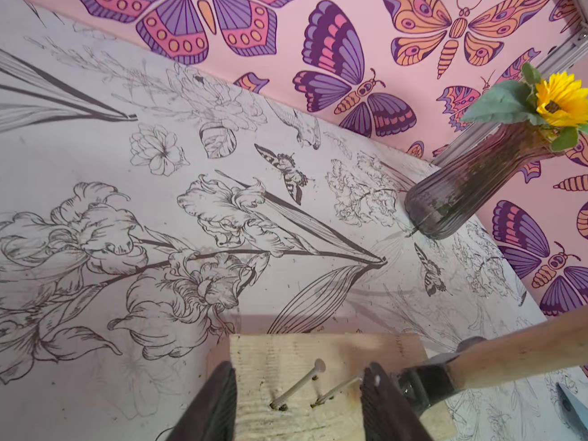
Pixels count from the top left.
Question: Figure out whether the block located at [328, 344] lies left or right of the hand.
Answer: right

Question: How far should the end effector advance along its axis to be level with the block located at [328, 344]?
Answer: 10.3 cm

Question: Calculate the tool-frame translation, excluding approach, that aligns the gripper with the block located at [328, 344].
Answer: 2.1 cm to the right; 10.8 cm down

